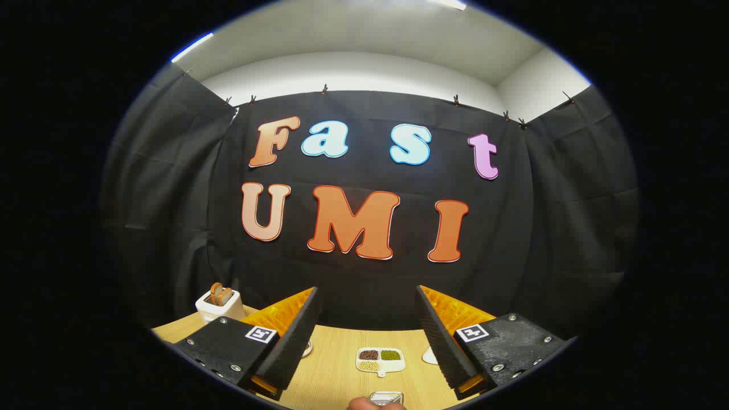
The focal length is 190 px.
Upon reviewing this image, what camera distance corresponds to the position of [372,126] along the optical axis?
755 mm

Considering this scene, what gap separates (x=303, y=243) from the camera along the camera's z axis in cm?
73.4

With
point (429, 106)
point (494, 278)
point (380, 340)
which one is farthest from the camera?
point (429, 106)

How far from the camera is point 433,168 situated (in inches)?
28.55

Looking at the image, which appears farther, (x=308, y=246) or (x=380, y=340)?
(x=308, y=246)

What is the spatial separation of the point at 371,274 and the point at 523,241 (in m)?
0.76

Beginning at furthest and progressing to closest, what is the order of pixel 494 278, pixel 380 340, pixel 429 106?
pixel 429 106 > pixel 494 278 > pixel 380 340

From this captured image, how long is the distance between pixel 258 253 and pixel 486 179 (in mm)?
1118

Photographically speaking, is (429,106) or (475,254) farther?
(429,106)

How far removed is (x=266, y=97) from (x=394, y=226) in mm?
1182

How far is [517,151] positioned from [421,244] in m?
0.78

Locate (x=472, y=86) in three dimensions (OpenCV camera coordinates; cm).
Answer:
(68.4, -94.9, 80.2)

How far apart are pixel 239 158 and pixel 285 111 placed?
380mm

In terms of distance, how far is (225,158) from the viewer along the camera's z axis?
0.78m

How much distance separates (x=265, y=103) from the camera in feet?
2.65

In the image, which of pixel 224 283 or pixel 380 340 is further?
pixel 224 283

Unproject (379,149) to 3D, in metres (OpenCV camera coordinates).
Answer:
(0.044, -0.304, 0.743)

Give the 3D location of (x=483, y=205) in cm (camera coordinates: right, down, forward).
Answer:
(49.9, -3.3, 70.4)

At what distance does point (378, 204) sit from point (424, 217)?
0.19 meters

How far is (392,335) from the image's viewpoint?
23.34 inches

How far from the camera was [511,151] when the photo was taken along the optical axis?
2.339ft

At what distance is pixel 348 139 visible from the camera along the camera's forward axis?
2.478 ft

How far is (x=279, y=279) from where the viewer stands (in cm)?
73.3
